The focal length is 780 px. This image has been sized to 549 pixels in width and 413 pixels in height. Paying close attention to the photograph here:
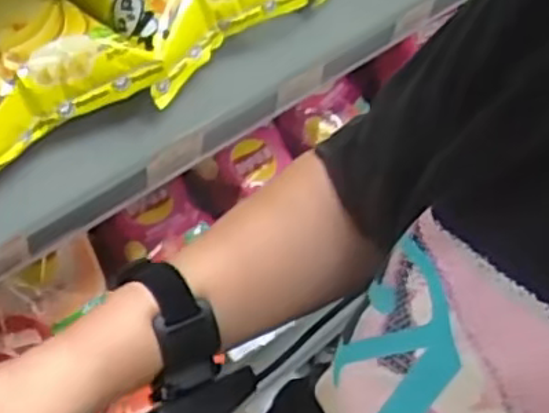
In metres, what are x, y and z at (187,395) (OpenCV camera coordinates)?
(-0.050, 0.109, 0.451)

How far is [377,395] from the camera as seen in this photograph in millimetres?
348

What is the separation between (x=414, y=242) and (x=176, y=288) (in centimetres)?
16.3

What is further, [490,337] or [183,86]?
[183,86]

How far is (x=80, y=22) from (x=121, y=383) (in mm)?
281

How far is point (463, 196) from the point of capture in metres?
0.311

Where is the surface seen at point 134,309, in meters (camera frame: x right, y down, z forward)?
(-0.078, 0.057, 0.431)

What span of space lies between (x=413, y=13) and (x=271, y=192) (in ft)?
1.146

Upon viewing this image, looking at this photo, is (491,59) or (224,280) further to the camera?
(224,280)

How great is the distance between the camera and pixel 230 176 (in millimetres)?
842

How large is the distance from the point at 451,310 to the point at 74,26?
1.208 feet

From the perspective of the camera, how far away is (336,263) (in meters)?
0.474

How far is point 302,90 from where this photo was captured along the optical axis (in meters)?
0.693

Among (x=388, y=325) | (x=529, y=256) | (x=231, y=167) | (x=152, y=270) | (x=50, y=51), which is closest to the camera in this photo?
(x=529, y=256)

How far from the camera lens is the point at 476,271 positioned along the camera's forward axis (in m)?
0.309

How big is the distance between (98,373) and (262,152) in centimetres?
48.8

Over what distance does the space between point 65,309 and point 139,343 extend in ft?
1.033

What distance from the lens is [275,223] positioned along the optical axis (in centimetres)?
47.0

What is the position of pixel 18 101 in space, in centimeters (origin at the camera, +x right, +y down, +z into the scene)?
(-17.8, -7.3, 53.6)

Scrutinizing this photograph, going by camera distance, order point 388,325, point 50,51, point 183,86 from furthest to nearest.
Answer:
point 183,86
point 50,51
point 388,325

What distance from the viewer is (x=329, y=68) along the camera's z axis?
713mm

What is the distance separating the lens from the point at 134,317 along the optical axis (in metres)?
0.426

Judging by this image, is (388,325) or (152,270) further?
(152,270)
